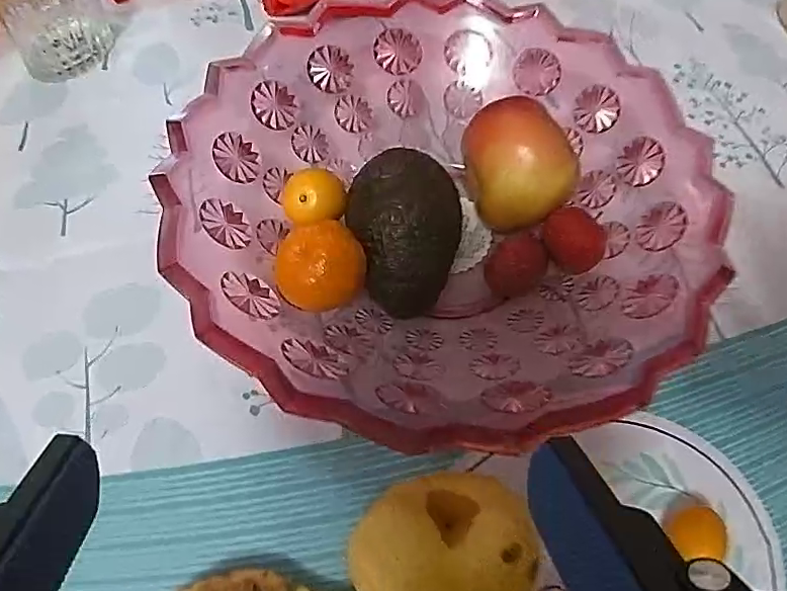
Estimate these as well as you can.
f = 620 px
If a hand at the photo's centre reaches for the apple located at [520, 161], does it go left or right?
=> Right.
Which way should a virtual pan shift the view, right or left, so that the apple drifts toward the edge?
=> Left.
